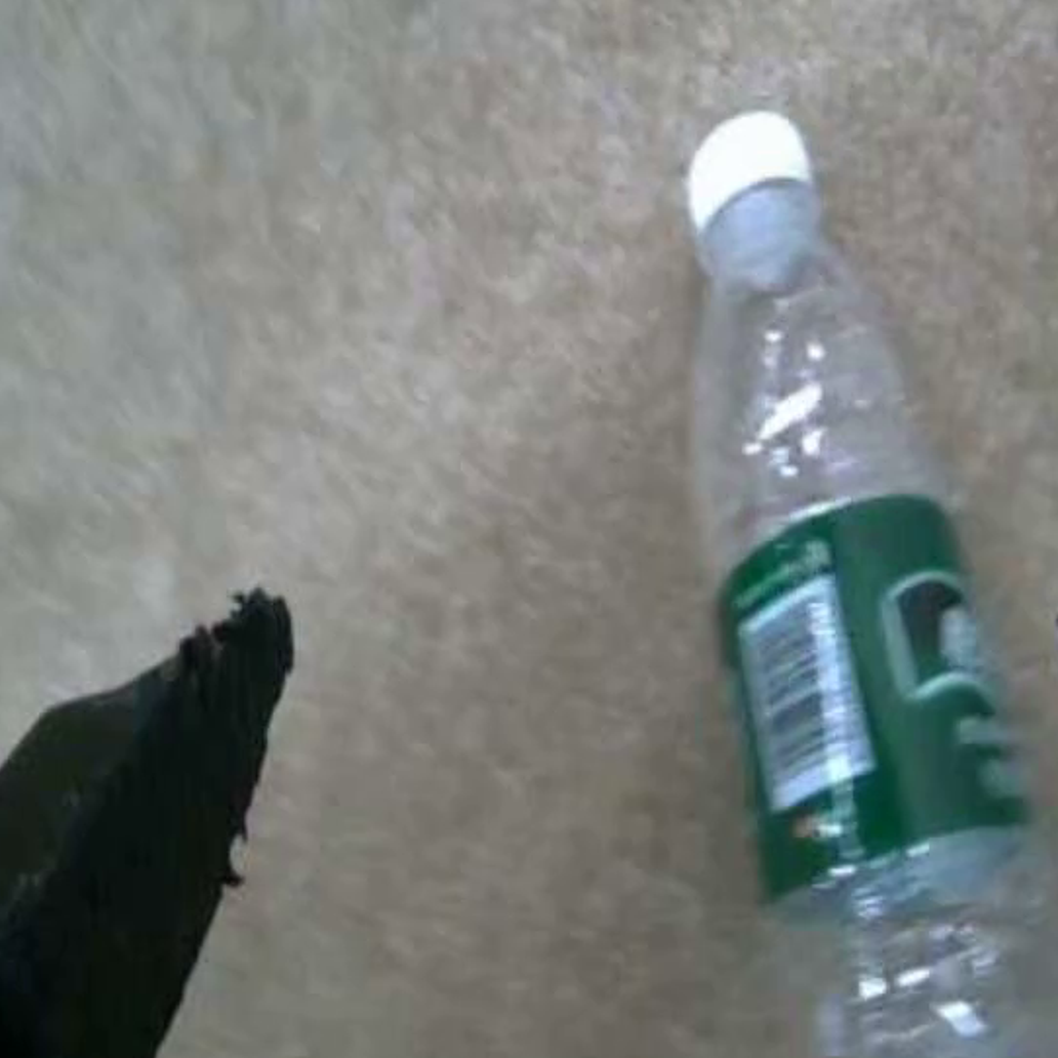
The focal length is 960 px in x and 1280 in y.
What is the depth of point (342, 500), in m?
0.277
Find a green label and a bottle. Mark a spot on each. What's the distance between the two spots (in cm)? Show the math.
Green label: pixel (877, 744), depth ≈ 19.9 cm
Bottle: pixel (896, 855), depth ≈ 19.5 cm
Difference in the image plane ≈ 1.7 cm
Depth difference = 19.9 − 19.5 = 0.4 cm
Straight-line distance = √(difference in the image plane² + depth difference²) = √(1.7² + 0.4²) = 1.7 cm
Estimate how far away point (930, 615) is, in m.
0.207
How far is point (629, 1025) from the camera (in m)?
0.244
